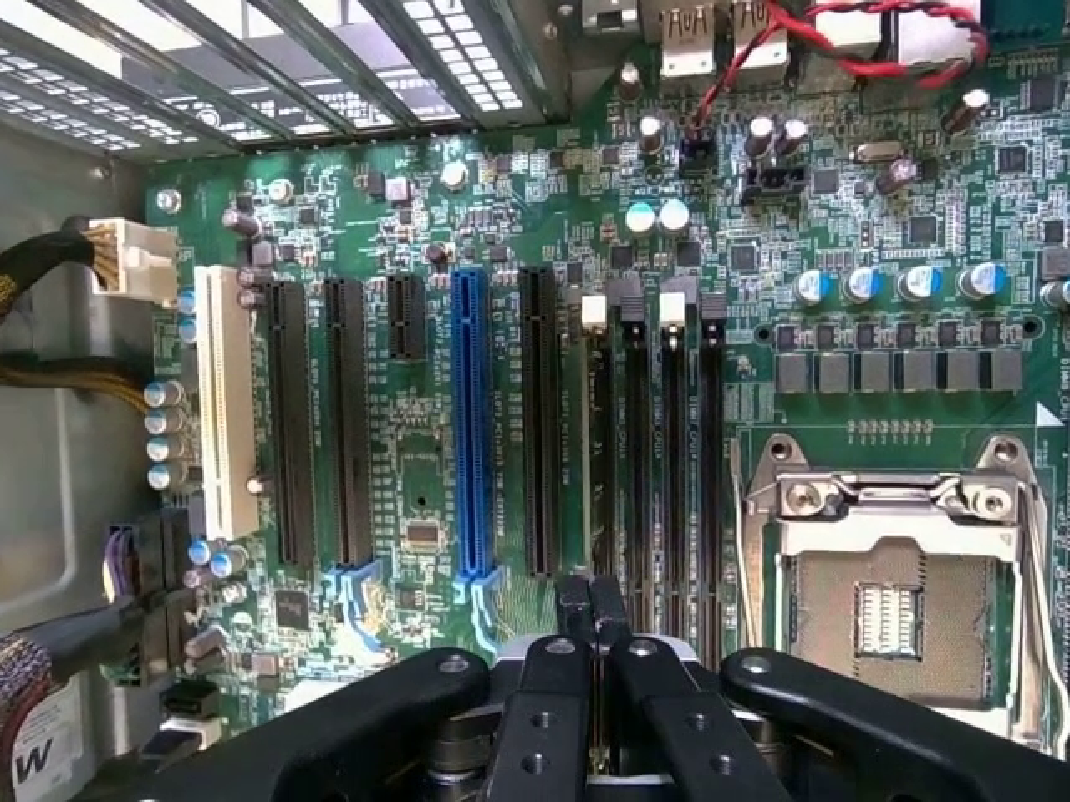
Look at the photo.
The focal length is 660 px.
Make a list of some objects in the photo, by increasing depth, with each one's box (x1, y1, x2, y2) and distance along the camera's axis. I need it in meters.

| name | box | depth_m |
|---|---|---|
| silver cylindrical capacitor | [941, 89, 991, 135] | 0.162 |
| silver cylindrical capacitor | [874, 157, 920, 195] | 0.163 |
| silver cylindrical capacitor | [956, 262, 1008, 301] | 0.163 |
| silver cylindrical capacitor | [776, 119, 809, 157] | 0.166 |
| silver cylindrical capacitor | [896, 266, 943, 302] | 0.167 |
| silver cylindrical capacitor | [744, 115, 776, 159] | 0.168 |
| silver cylindrical capacitor | [841, 267, 881, 304] | 0.169 |
| silver cylindrical capacitor | [792, 269, 831, 306] | 0.172 |
| silver cylindrical capacitor | [639, 115, 664, 155] | 0.174 |
| green computer motherboard | [147, 48, 1070, 752] | 0.177 |
| silver cylindrical capacitor | [659, 199, 690, 236] | 0.177 |
| black RAM slot | [662, 334, 690, 638] | 0.181 |
| black RAM slot | [518, 267, 562, 576] | 0.187 |
| blue PCIe slot | [451, 269, 493, 581] | 0.188 |
| black RAM slot | [324, 279, 374, 566] | 0.198 |
| black RAM slot | [266, 282, 316, 570] | 0.203 |
| white PCI slot | [194, 266, 259, 540] | 0.203 |
| silver cylindrical capacitor | [221, 207, 262, 239] | 0.204 |
| silver cylindrical capacitor | [142, 379, 186, 409] | 0.215 |
| silver cylindrical capacitor | [145, 408, 186, 436] | 0.216 |

